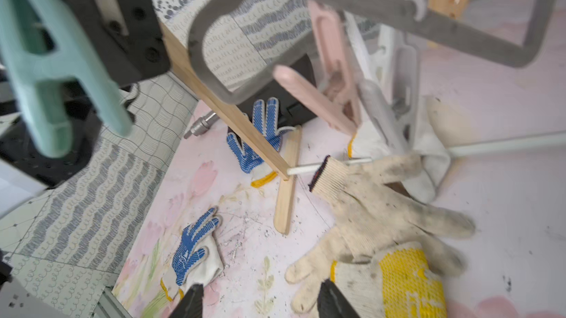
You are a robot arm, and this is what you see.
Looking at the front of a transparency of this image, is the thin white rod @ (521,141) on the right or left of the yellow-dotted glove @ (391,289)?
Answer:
Right
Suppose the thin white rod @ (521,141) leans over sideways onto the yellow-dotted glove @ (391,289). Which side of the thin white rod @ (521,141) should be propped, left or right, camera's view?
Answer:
Left
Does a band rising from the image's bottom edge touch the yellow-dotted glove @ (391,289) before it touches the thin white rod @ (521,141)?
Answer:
Yes
